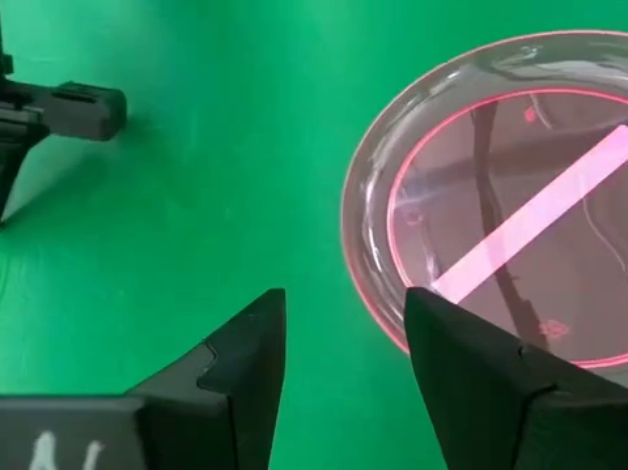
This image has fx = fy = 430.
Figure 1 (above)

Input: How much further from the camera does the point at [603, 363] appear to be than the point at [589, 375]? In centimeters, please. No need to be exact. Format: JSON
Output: {"value_cm": 7}
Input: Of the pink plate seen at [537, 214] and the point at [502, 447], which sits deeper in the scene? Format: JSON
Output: {"value": "pink plate seen at [537, 214]"}
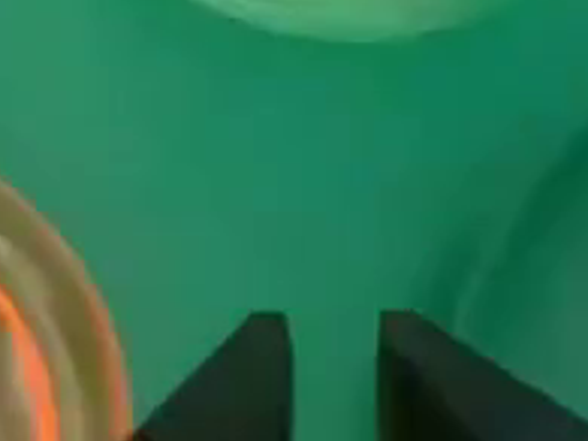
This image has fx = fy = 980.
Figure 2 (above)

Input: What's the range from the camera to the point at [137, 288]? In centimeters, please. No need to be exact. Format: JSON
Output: {"value_cm": 24}
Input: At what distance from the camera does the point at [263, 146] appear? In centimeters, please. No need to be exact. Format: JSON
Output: {"value_cm": 26}
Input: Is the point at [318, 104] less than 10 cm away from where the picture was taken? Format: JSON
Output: {"value": false}
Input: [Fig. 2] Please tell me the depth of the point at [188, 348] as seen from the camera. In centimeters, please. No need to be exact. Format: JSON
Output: {"value_cm": 24}
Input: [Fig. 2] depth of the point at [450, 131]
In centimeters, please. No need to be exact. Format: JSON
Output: {"value_cm": 27}
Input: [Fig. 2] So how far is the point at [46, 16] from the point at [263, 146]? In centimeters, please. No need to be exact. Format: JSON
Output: {"value_cm": 7}
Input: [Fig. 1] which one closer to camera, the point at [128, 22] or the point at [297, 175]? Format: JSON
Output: {"value": "point at [297, 175]"}
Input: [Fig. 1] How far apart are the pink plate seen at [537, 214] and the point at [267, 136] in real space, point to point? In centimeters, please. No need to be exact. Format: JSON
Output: {"value_cm": 13}
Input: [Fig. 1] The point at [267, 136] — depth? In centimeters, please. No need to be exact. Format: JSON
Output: {"value_cm": 22}
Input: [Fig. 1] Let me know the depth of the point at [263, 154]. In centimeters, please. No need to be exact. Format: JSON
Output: {"value_cm": 21}
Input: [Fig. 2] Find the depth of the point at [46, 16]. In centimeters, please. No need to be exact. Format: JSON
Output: {"value_cm": 26}
